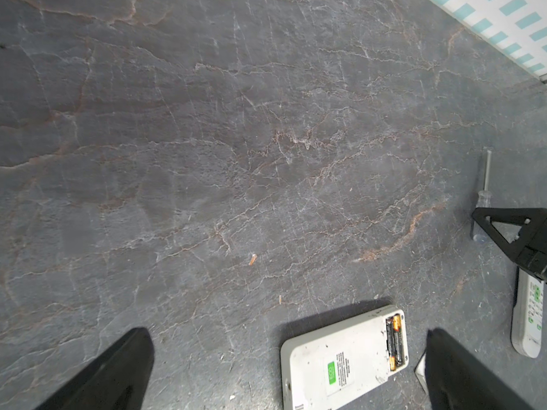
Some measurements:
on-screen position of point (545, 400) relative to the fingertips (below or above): below
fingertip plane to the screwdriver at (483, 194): 29.3 cm
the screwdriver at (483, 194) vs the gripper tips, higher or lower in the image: higher
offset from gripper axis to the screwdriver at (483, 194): 29.6 cm to the right, 10.0 cm down
